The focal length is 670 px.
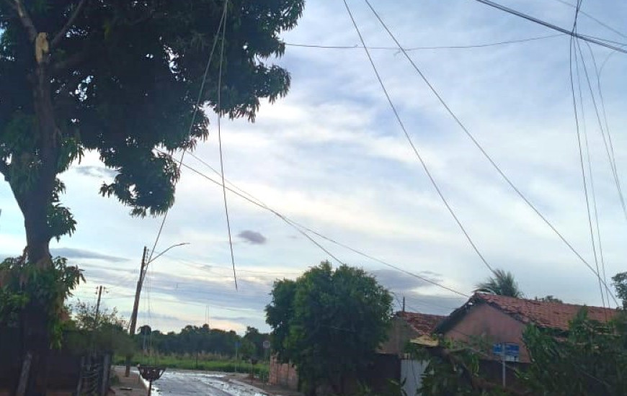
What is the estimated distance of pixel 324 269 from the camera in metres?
29.6

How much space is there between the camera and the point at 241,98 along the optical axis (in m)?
13.8

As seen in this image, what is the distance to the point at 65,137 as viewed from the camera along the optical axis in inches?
490

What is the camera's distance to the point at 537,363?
6.35 metres

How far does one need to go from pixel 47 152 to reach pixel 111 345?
1504 centimetres

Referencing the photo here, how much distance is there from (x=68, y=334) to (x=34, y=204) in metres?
10.9

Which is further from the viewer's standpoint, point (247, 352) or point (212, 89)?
point (247, 352)

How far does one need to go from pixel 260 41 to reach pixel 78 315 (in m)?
18.5

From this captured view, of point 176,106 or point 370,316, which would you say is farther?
point 370,316

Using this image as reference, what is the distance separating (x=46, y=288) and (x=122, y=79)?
4.58 meters

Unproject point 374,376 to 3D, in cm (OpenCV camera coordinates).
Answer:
(271, 794, 2972)

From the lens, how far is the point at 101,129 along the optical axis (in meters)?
14.5

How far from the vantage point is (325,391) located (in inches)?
1314

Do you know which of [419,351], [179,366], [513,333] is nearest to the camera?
[419,351]

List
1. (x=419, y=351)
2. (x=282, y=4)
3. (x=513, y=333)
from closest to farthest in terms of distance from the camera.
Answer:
(x=419, y=351)
(x=282, y=4)
(x=513, y=333)

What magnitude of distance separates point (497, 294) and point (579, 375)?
27.1 meters

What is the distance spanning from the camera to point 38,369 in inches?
488

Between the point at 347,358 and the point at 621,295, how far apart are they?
35.8 feet

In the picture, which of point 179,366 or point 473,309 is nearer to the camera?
point 473,309

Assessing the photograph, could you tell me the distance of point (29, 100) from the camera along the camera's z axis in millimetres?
13297

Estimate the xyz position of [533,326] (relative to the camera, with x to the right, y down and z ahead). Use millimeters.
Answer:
(2244, 1311, 6801)

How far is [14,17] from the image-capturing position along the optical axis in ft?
41.8

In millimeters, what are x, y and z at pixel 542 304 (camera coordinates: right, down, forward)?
(9950, 4622, 29016)
